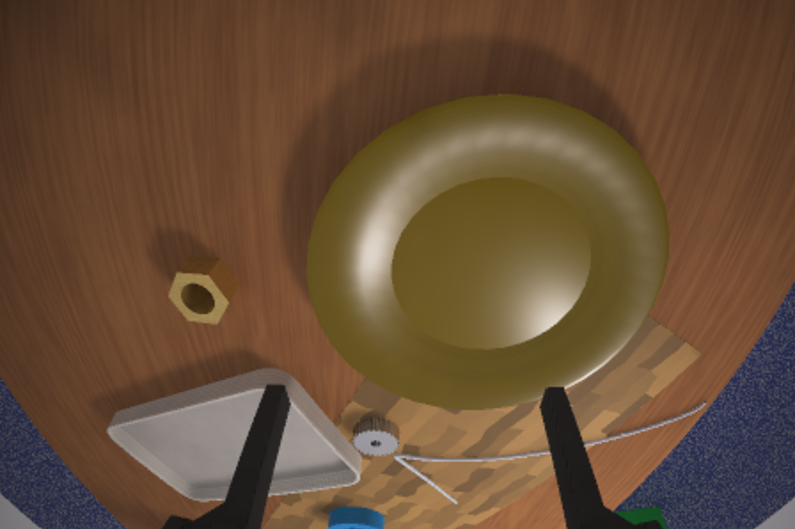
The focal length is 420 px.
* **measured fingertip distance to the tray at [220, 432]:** 0.227 m
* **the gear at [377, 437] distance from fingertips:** 0.153 m
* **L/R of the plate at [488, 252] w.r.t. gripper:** right
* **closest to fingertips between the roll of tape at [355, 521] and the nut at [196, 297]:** the nut
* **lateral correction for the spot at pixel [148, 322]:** left
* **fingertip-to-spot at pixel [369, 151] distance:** 0.095 m
